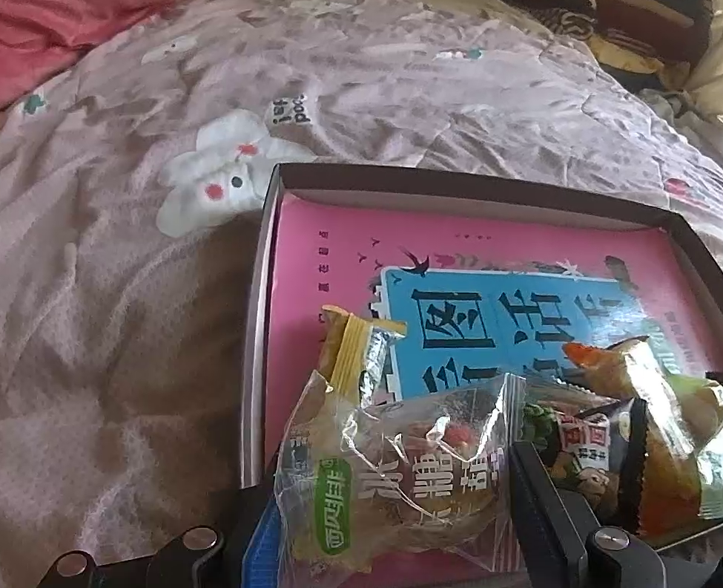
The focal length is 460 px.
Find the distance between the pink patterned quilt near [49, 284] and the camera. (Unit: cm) 20.0
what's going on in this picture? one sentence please a gripper is at a clear-wrapped snack over an open box holding other packaged snacks and a pink and blue book or cover with chinese writing, all on a pale pink patterned bedspread.
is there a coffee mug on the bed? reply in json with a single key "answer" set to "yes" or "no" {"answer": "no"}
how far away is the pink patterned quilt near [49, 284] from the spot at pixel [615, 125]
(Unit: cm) 63.4
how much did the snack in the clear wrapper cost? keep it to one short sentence i can't tell its price from the photo.
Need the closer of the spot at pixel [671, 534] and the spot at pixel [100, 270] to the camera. spot at pixel [671, 534]
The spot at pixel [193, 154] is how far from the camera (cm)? 29.1
